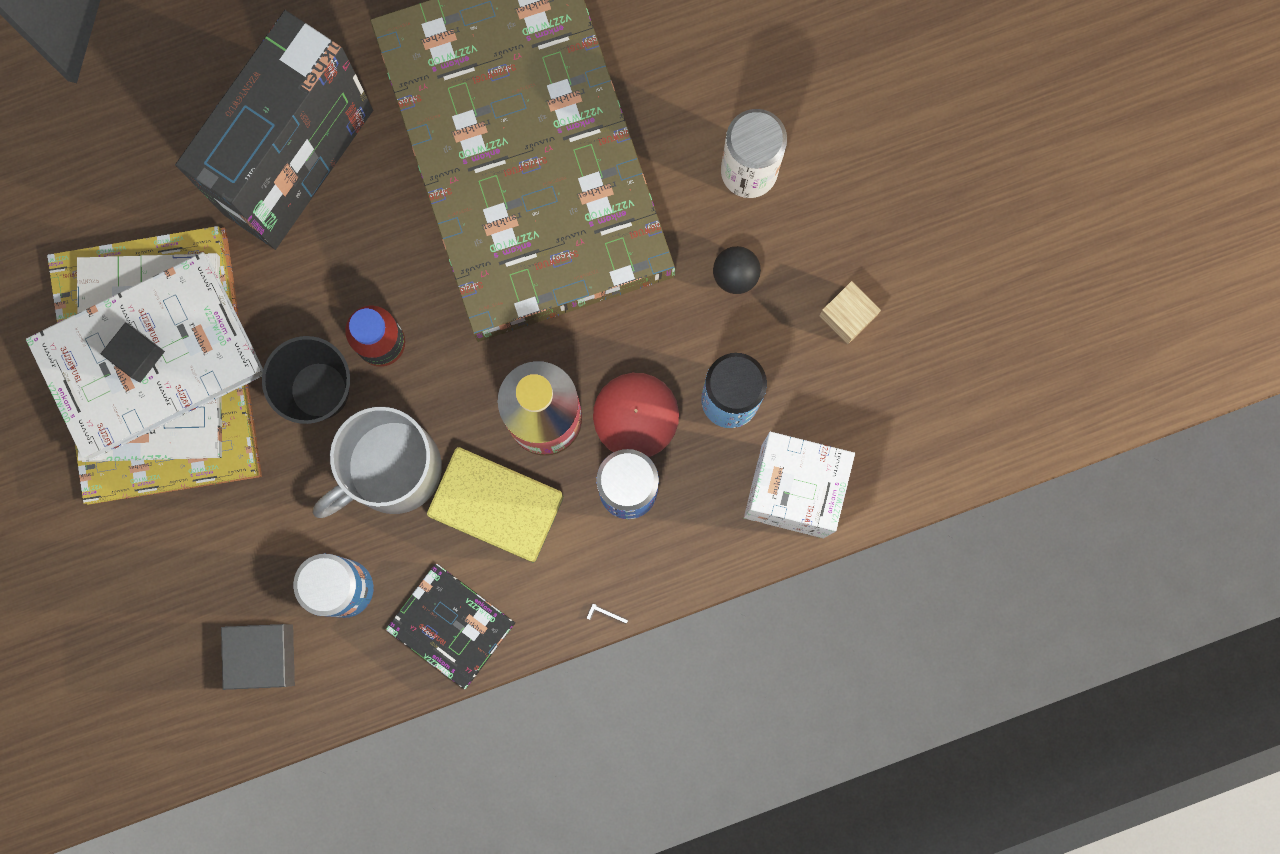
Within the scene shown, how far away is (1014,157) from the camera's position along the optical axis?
79.75 inches

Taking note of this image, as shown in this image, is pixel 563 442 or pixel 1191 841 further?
pixel 1191 841

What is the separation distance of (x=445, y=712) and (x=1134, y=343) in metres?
1.192

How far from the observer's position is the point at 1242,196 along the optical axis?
202.2 cm

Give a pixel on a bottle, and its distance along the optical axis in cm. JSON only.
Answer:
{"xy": [375, 336], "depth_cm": 190.2}

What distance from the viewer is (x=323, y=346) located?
1.939m

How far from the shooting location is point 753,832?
2.642 meters

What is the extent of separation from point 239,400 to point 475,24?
404mm

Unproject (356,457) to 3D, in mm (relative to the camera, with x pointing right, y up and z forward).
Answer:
(-259, -28, 1994)

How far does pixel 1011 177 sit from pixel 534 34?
1.510 ft

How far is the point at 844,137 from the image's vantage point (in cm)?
202.8

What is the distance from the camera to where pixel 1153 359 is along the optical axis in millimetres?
2007

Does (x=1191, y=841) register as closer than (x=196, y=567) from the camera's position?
No

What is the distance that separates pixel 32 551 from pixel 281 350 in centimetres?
30.4

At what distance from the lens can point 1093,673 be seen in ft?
9.378

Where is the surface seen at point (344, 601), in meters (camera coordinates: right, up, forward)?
(-0.251, -0.148, 1.852)

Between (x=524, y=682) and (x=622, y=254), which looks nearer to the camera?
(x=622, y=254)

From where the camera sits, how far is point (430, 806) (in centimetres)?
284.1
